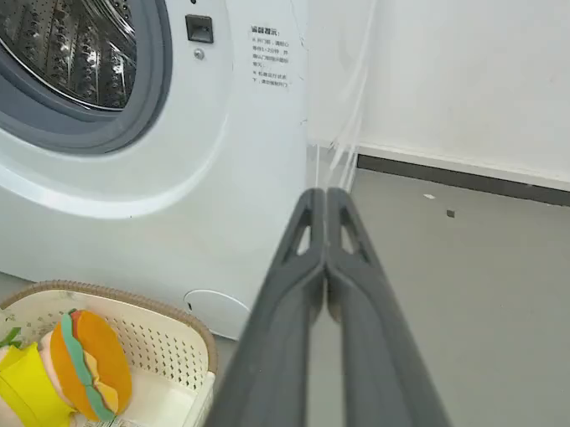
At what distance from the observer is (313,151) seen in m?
0.401

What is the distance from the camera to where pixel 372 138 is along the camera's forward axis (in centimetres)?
92.6

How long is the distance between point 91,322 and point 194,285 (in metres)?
0.133

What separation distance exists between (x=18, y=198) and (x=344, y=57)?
46.4 cm

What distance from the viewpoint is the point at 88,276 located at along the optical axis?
0.646 m

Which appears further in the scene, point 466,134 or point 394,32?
point 466,134

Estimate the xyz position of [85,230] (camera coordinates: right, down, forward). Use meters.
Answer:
(-0.263, 0.021, 0.565)

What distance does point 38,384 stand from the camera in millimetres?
528

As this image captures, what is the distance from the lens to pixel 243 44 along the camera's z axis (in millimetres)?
316

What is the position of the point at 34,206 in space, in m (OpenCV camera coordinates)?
(-0.330, -0.011, 0.565)

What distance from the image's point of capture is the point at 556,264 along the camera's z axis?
2.504ft

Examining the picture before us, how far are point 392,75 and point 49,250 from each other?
683mm

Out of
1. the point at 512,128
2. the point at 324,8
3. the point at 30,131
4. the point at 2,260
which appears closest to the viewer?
the point at 324,8

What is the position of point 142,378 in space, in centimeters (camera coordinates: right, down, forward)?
(-20.5, 23.5, 62.7)

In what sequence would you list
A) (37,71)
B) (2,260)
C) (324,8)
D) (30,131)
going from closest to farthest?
1. (324,8)
2. (30,131)
3. (37,71)
4. (2,260)

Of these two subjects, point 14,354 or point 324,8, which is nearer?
point 324,8

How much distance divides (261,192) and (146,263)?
0.782 ft

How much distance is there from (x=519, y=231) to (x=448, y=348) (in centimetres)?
33.9

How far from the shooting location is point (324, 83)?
0.388 meters

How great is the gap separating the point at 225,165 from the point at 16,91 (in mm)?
331

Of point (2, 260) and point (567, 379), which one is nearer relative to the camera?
point (567, 379)

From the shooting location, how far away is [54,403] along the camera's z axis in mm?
534

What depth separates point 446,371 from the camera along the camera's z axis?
0.626m
